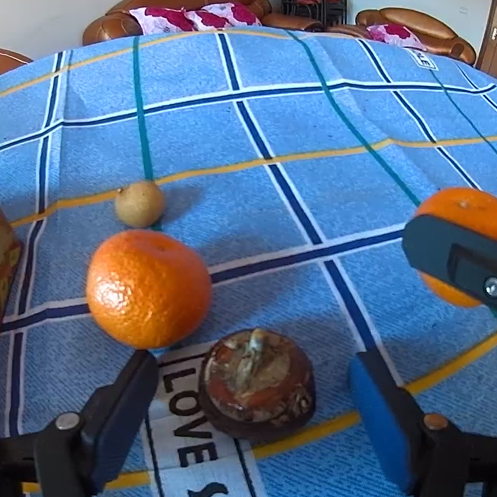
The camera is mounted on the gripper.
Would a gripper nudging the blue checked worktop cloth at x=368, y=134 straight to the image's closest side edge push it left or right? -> Right.
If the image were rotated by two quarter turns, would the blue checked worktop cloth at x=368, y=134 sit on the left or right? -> Left.
